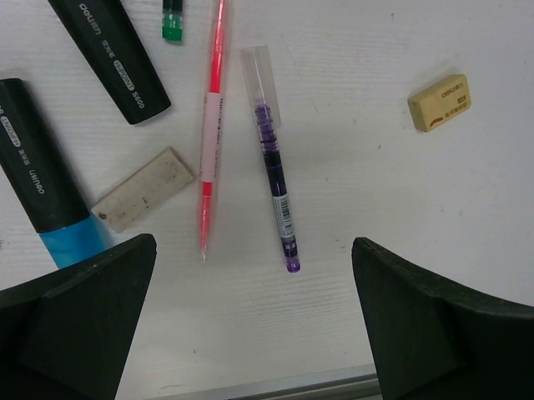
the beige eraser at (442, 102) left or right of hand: Right
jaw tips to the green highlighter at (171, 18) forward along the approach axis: 8.1 centimetres
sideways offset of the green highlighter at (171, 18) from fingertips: Left by 3.8 centimetres
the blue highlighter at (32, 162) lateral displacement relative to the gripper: Left by 10.5 centimetres
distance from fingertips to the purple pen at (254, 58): 9.6 centimetres
